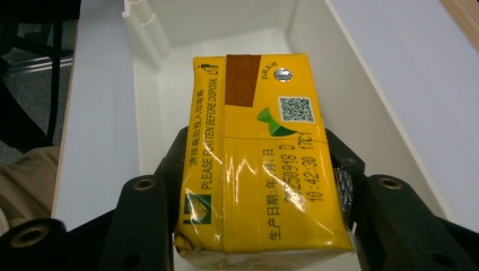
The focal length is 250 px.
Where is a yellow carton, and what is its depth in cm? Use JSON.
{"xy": [260, 203], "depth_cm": 6.8}
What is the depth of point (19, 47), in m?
1.104
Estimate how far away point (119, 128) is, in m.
0.279
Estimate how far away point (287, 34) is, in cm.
31.2
